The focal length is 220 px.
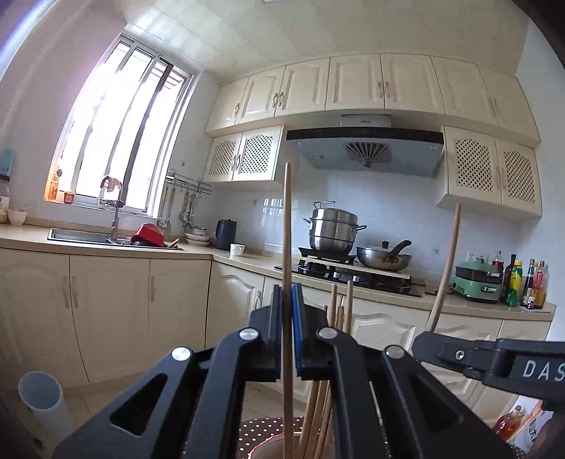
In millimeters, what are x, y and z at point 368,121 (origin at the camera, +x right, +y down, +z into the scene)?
(510, -699, 1118)

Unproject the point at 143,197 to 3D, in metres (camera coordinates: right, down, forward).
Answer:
(-1.130, -0.310, 1.466)

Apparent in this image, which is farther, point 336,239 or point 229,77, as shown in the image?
point 229,77

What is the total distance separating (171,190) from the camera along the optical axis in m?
1.578

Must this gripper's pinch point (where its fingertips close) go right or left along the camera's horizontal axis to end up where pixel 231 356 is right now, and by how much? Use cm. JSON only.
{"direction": "left", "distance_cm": 1.8}

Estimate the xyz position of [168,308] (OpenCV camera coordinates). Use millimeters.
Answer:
(-655, 405, 1057)

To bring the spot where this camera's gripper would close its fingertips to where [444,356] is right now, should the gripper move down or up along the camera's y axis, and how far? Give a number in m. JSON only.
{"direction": "down", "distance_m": 0.031}

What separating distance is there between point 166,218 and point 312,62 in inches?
67.17

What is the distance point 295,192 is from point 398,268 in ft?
3.504

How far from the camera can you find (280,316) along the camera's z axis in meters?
0.095

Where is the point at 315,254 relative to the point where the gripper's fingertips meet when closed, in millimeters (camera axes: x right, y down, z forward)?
(178, 65, 1100)

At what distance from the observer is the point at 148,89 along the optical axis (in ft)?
4.012

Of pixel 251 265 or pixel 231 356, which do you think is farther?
pixel 251 265

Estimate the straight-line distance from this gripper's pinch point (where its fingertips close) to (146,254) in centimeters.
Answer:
104.2

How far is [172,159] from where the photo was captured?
5.016 feet

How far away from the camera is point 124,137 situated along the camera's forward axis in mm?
1183

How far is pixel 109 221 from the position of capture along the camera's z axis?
1128 millimetres

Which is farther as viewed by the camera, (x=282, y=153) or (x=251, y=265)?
(x=282, y=153)

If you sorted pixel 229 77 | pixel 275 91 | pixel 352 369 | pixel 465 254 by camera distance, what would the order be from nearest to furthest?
pixel 352 369 → pixel 465 254 → pixel 275 91 → pixel 229 77

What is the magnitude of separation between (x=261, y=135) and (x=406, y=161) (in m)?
1.098

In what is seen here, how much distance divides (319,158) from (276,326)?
1.549 m

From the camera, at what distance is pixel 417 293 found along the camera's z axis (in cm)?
91.0

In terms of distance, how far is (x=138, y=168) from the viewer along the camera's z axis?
1.373 metres

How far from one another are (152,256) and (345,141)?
121.1cm

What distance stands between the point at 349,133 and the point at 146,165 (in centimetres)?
151.6

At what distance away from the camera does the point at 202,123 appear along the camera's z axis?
170.6cm

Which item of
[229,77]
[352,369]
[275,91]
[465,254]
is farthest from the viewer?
[229,77]
